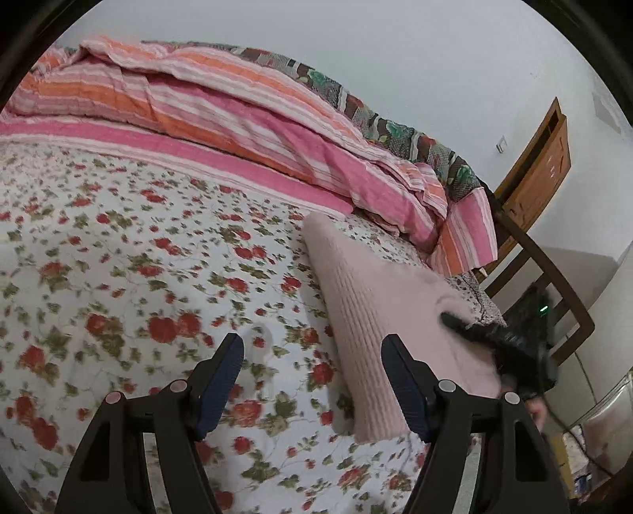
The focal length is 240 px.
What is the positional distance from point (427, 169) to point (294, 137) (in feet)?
1.421

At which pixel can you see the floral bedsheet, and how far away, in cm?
[119, 245], 17.4 cm

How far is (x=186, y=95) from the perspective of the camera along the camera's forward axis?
30.7cm

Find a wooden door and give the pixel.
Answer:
[541,165]

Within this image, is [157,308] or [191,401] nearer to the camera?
[191,401]

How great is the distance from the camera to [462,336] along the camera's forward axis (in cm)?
23.8

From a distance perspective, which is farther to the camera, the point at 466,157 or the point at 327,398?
the point at 466,157

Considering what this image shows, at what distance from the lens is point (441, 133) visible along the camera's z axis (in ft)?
2.497

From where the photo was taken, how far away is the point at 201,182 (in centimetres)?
34.6

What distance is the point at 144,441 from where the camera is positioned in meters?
0.093

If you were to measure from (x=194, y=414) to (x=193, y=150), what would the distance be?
455 mm

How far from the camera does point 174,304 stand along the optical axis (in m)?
0.168

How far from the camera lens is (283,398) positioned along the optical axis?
165mm

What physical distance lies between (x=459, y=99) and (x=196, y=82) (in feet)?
3.143

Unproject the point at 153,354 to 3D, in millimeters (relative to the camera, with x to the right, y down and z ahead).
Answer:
(-107, 54, 132)

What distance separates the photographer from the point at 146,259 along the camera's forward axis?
183 millimetres

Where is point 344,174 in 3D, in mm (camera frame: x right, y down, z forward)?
(68, -214, 489)

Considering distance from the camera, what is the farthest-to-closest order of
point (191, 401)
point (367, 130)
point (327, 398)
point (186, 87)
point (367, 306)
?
point (367, 130), point (186, 87), point (367, 306), point (327, 398), point (191, 401)

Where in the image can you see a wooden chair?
[576,306]

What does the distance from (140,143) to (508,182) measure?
1.841 meters

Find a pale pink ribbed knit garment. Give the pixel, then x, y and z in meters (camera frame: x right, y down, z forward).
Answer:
(380,309), at (0.065, 0.033, 0.226)
